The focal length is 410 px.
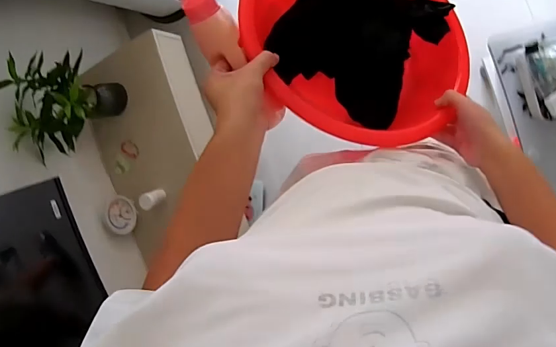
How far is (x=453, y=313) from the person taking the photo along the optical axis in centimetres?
21.4

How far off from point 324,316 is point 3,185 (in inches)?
38.12

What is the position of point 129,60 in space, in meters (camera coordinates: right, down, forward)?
(-0.510, -0.399, 1.305)

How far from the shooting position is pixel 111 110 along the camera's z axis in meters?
1.226

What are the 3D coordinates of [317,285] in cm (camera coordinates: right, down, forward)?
(2.5, 7.1, 25.2)

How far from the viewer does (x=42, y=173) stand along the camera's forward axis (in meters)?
0.995

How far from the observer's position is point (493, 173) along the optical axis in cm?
47.5

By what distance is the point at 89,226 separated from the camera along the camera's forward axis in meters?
1.112

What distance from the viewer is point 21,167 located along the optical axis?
937mm

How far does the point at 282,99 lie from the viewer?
510mm

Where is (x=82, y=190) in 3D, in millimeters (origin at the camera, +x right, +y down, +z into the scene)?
(-595, 34, 1142)

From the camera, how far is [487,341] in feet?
0.634

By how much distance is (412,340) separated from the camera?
0.674 feet
